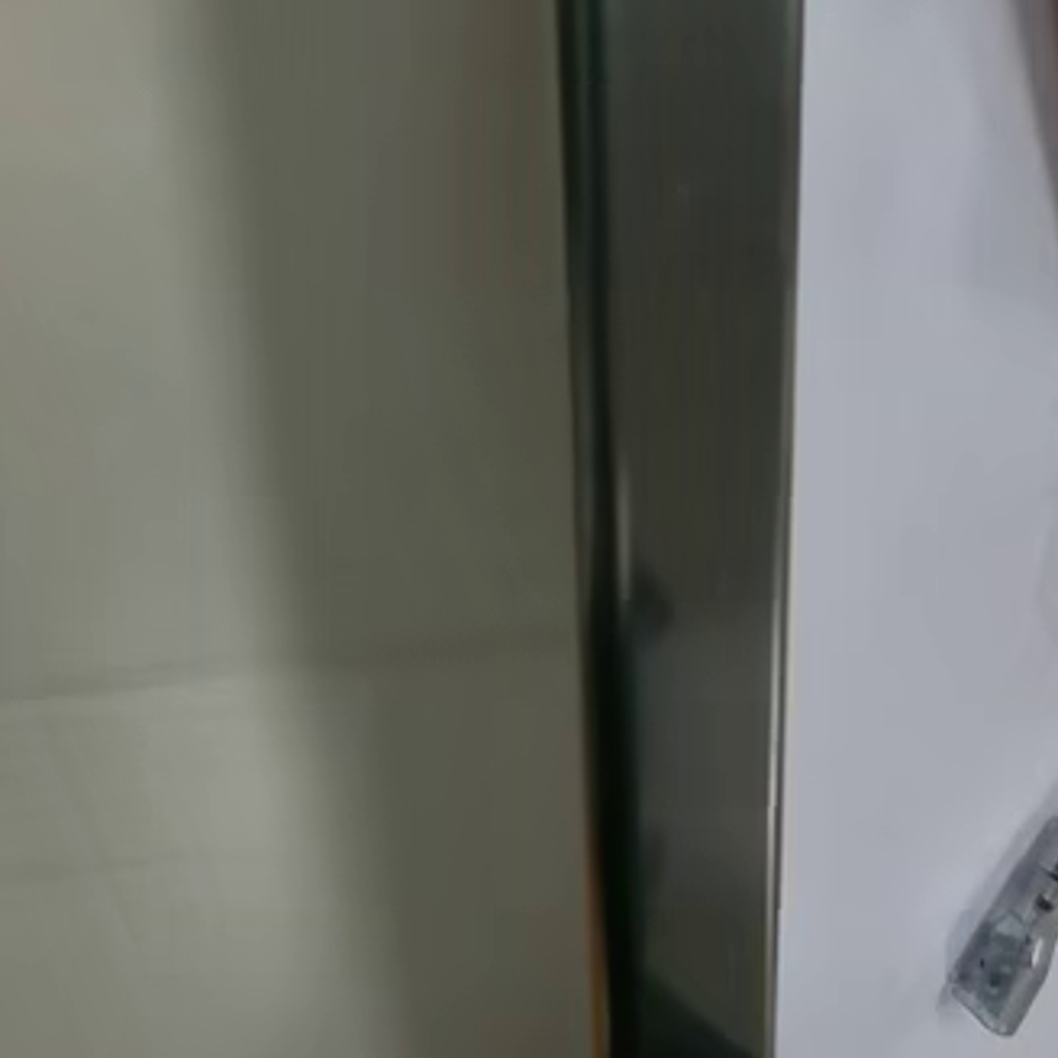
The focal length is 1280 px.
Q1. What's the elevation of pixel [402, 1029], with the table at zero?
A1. 0 mm.

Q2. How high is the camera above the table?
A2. 103 mm.

